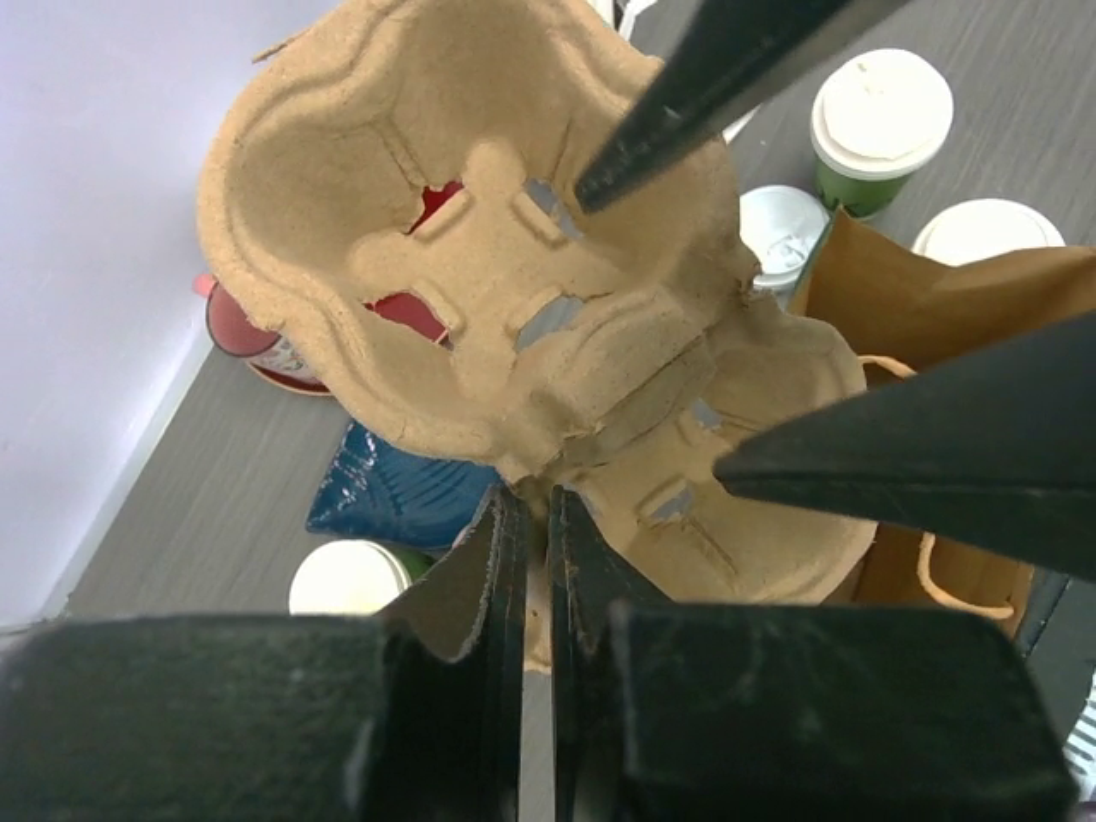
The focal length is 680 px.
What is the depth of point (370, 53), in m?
0.130
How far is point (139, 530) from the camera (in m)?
0.692
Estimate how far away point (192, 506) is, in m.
0.679
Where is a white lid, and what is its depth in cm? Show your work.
Location: (884, 110)
Endpoints: (882, 50), (882, 178)
Size in pixels = 178 - 50 = 128 px
Actual size ≈ 9.0 cm
Distance = focal length · actual size / size in pixels = 680 · 9.0 / 128 = 47.8 cm
